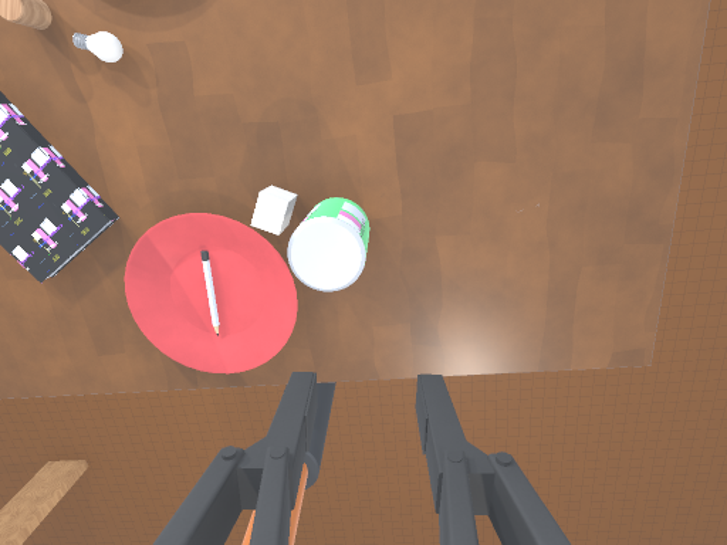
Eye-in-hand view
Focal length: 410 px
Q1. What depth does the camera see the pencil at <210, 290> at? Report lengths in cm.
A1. 51.0

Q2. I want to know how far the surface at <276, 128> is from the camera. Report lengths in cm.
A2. 45.3

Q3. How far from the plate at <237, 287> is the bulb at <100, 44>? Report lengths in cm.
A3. 28.6

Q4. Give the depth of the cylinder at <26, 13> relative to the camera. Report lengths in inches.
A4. 15.6

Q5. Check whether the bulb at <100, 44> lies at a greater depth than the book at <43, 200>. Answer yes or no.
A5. No

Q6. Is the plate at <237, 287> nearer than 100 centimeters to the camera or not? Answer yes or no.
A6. Yes

